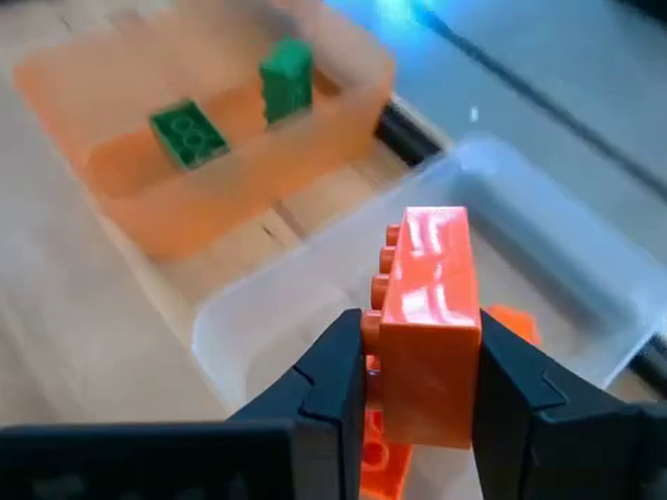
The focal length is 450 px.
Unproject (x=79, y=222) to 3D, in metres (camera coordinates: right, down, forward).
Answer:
(-0.150, -0.016, 0.278)

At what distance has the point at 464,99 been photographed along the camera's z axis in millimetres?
1493

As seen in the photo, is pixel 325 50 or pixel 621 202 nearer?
pixel 325 50

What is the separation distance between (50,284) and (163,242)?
6.5cm

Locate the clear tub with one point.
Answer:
[580, 284]

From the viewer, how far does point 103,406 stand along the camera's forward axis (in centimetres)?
22.3

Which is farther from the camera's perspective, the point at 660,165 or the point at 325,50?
the point at 660,165

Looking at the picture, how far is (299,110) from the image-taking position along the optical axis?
0.293 meters

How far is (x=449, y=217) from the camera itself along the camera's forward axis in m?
0.118

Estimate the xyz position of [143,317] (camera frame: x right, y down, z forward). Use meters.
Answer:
(-0.101, 0.036, 0.249)

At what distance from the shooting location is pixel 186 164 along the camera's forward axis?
28.1 cm

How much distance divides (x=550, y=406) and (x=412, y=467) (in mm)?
176

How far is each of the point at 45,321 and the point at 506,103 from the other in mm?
1551

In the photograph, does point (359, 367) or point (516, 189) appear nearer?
point (359, 367)

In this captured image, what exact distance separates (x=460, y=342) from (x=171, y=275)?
0.704 ft

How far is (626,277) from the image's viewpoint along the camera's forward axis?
21.5 centimetres

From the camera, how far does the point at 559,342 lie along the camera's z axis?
0.246 metres

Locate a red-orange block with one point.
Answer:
(430, 322)

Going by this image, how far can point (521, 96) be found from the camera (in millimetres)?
1517
